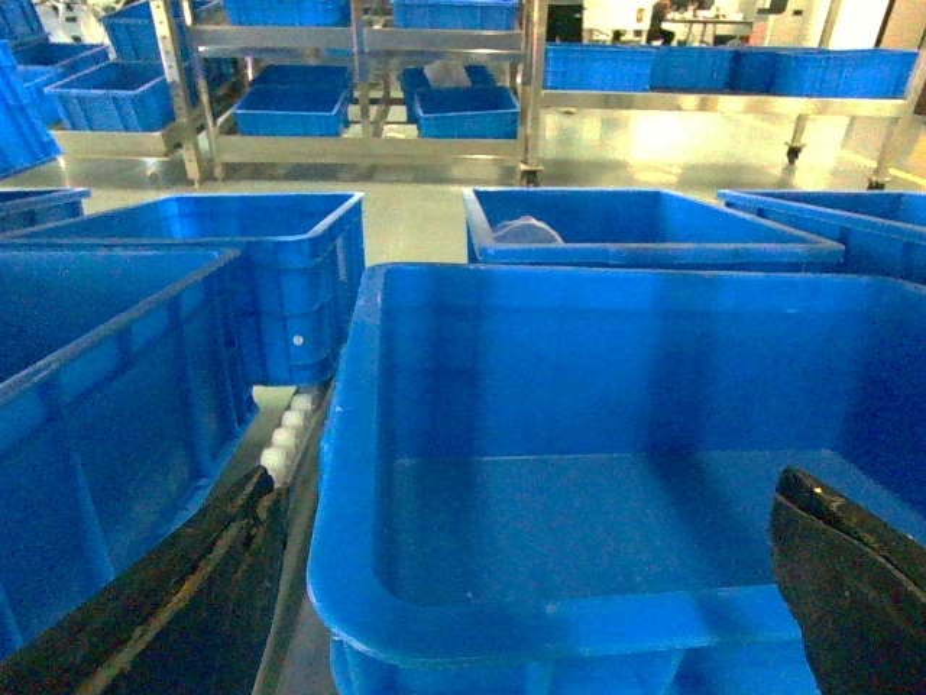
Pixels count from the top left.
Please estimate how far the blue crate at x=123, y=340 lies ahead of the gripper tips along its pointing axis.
22.8 cm.
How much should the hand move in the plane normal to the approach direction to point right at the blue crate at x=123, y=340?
It's 21.5 cm left and 9.4 cm down in the gripper's frame.
